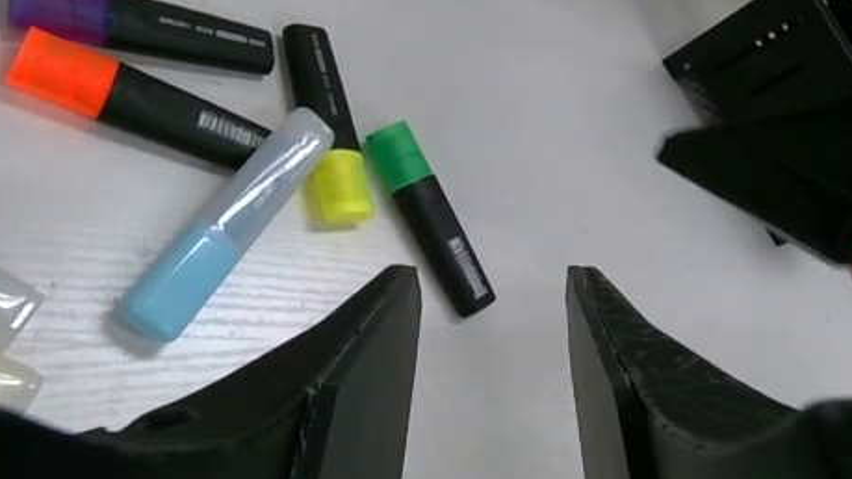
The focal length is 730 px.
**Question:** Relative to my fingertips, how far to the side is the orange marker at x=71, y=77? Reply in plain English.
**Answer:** Roughly 16.3 centimeters to the left for the orange marker at x=71, y=77.

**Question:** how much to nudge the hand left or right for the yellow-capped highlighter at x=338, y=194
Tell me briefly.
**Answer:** Maybe 7.6 centimeters to the left.

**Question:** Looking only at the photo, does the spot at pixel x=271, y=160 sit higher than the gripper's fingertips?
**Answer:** Yes.

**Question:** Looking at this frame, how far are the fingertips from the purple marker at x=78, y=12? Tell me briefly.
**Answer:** Distance is 23.4 centimeters.

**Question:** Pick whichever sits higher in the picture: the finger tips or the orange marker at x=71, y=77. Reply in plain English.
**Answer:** In the picture, the orange marker at x=71, y=77 appears higher than the finger tips.

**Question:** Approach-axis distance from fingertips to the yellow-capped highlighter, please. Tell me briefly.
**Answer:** 13.0 centimeters ahead.

